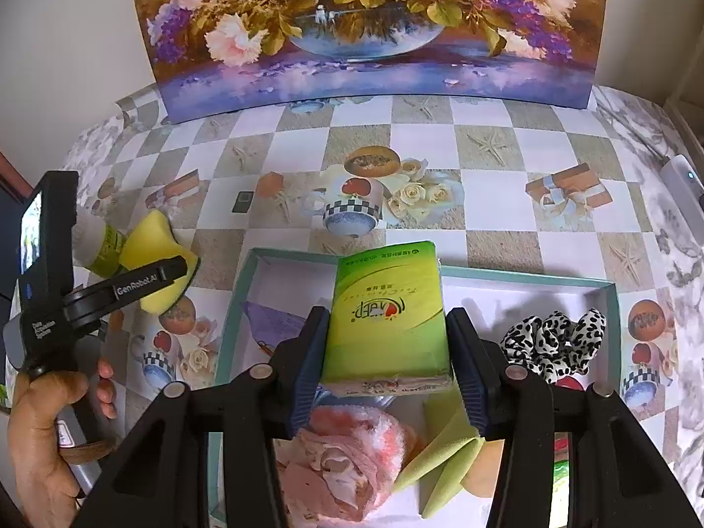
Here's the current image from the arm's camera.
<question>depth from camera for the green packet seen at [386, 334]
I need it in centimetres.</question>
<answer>I'd say 10.0 centimetres.</answer>
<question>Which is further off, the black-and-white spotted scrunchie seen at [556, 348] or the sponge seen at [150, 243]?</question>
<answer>The sponge, I'd say.</answer>
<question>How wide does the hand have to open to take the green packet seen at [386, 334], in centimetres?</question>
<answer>Roughly 4.2 centimetres.</answer>
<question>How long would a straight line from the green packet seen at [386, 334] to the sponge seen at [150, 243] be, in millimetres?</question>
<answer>270 millimetres</answer>
